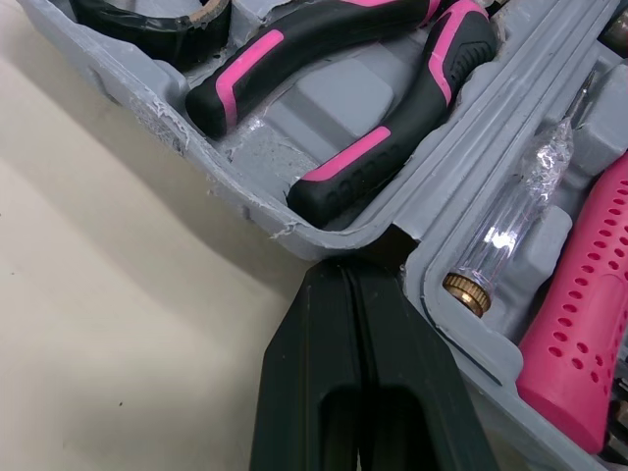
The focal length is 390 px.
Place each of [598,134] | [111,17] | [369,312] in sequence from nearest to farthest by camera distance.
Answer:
[369,312], [111,17], [598,134]

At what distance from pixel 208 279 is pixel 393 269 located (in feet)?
0.147

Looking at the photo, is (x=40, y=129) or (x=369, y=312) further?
(x=40, y=129)

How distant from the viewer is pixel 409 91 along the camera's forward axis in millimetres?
107

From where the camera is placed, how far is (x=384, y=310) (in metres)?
0.069

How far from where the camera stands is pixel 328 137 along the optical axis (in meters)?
0.108

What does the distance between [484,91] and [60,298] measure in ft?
0.399

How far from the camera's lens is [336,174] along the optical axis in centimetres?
8.8

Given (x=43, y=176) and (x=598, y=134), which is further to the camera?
(x=598, y=134)

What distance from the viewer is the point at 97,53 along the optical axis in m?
0.080

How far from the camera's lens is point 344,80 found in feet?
0.375

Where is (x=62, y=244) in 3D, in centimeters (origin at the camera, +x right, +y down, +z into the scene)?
(-5.9, 0.2, 9.0)

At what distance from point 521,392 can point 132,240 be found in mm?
96

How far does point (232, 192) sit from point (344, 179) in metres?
0.026

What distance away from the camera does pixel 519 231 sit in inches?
4.05

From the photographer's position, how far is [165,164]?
0.102 metres

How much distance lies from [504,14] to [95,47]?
127mm

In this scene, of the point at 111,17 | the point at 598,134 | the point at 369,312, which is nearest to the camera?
the point at 369,312

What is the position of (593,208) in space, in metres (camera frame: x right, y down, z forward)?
(0.082, -0.009, 0.112)

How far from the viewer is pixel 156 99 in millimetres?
78

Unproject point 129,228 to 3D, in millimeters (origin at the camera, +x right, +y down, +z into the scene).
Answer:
(-46, -2, 95)
